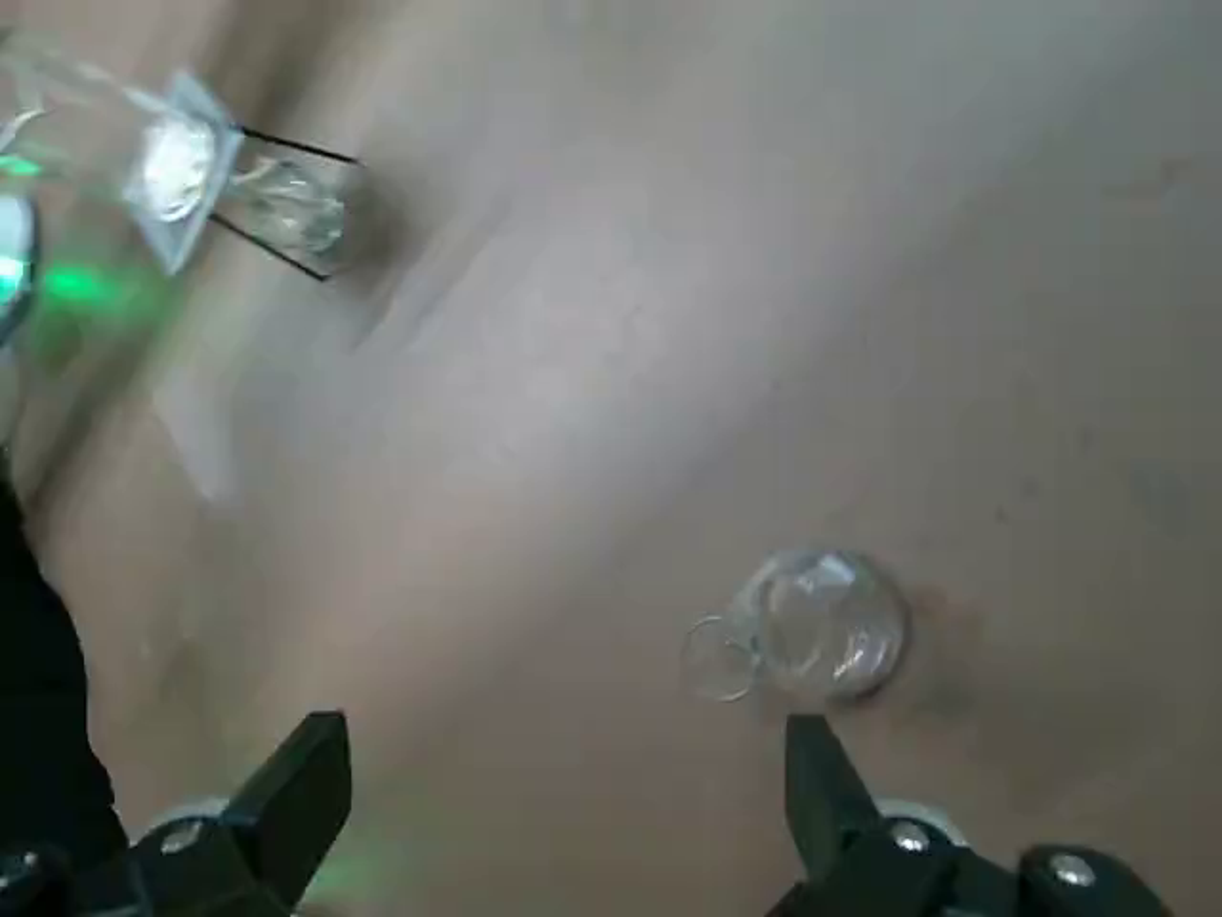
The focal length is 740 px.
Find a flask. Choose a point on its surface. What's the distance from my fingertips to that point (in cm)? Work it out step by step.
Where the fingertips would meet: pixel (573, 720), depth ≈ 15.6 cm
Flask: pixel (812, 623), depth ≈ 43.1 cm
Ahead = object depth − fingertip depth = 43.1 − 15.6 = 27.5 cm
Right of the fingertips ≈ 12.5 cm
Down from the fingertips ≈ 4.0 cm
Total distance = √(ahead² + right² + down²) = √(27.5² + 12.5² + 4.0²) = 30.5 cm
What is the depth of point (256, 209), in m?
0.633
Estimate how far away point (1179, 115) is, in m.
0.358
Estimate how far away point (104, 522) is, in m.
0.868
